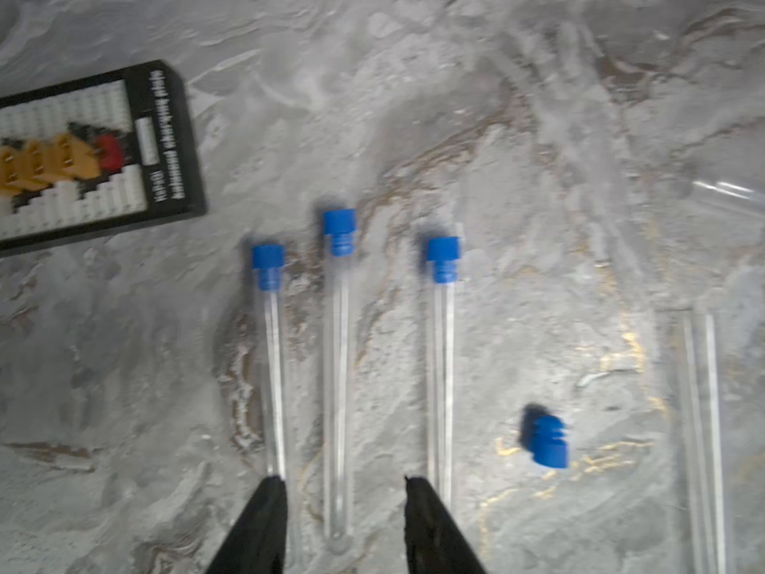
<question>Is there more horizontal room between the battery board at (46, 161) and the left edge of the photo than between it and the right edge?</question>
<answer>no</answer>
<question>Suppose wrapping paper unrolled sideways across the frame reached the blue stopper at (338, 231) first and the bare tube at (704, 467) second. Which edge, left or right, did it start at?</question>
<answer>left</answer>
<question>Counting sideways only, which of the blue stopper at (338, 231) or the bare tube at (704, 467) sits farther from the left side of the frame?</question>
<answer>the bare tube</answer>
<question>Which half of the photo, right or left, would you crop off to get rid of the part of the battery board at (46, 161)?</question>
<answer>left</answer>
